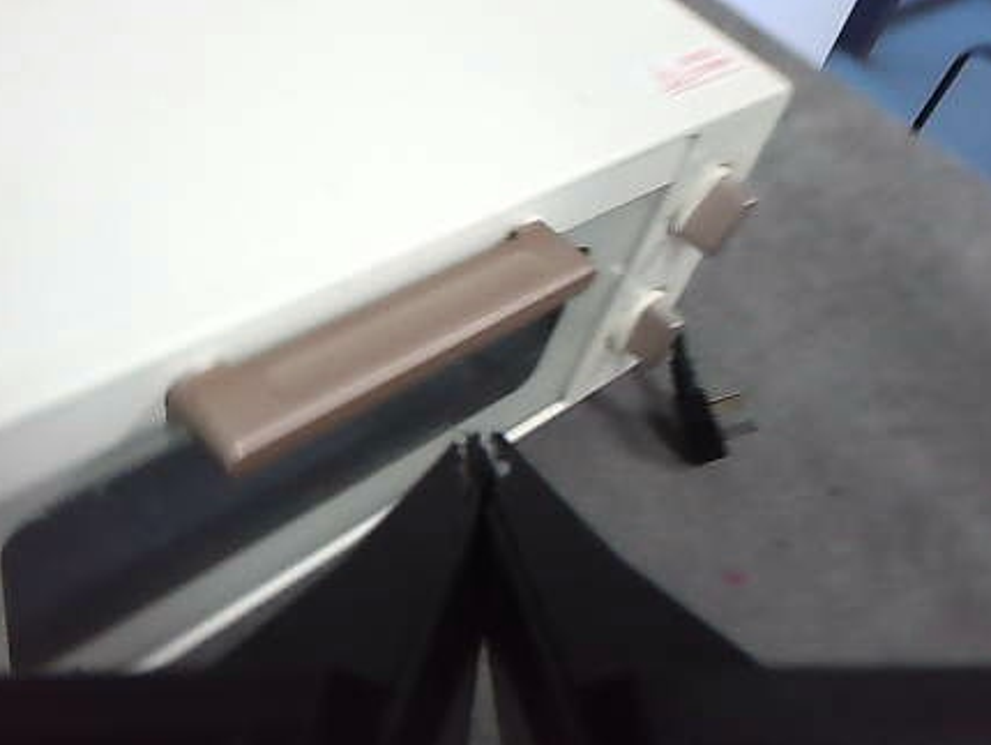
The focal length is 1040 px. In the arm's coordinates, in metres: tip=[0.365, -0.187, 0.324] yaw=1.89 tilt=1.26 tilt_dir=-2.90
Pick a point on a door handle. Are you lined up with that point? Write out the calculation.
Door handle: at (386, 347)
Going straight down, the gripper lands: below the image
Error right in the image: about -0.004 m
Error up in the image: about 0.136 m
Image right, in the arm's axes = (cos(yaw), sin(yaw)) = (cos(1.89), sin(1.89)) = (-0.314, 0.949)
Image up, in the arm's axes = (-sin(yaw), cos(yaw)) = (-0.949, -0.314)
Move = error right * image right + error up * image up = -0.004 * (-0.314, 0.949) + 0.136 * (-0.949, -0.314) = (-0.128, -0.047) m
New position = tip + move = (0.365, -0.187) + (-0.128, -0.047) = (0.237, -0.234) m
Distance to move = sqrt((-0.128)^2 + (-0.047)^2) = 0.136 m
Lined up (within 0.02 m)? 0.136 >= 0.02, so no
